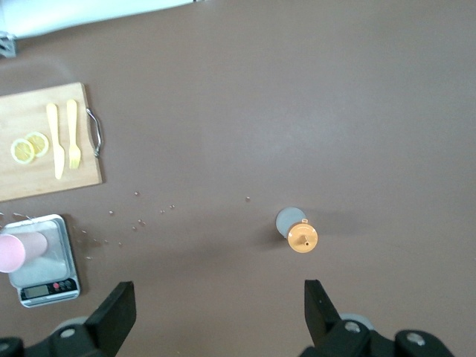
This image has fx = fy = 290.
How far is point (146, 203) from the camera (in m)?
0.681
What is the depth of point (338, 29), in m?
0.645
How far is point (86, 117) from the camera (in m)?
0.666
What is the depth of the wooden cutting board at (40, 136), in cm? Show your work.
Real span ~ 24.0 cm
Edges: (32, 91), (51, 191)
Span in the image = sqrt((51 - 32)**2 + (191 - 91)**2) = 102 px
Distance = focal length * real span / span in the image = 290 * 24.0 / 102 = 68.2 cm
